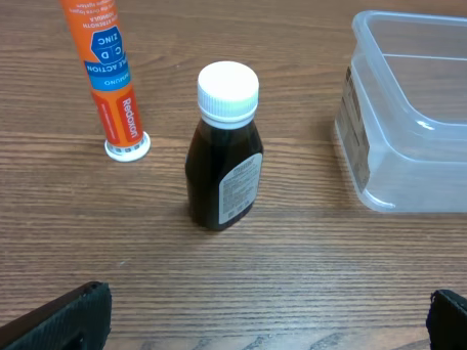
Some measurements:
Is 4 cm more than the distance from the fingertips to the white cap seen at <227, 82>?
Nope

Need the left-right offset of the orange tube seen at <109, 55> wrt the fingertips. (Unit: cm)
left 9

How far away along the pointing direction is the orange tube seen at <109, 55> from the gripper fingertips? (Unit: cm)
14

In the gripper frame, what's the up/down move from the current aim to the orange tube seen at <109, 55>? (Unit: cm)
up 5

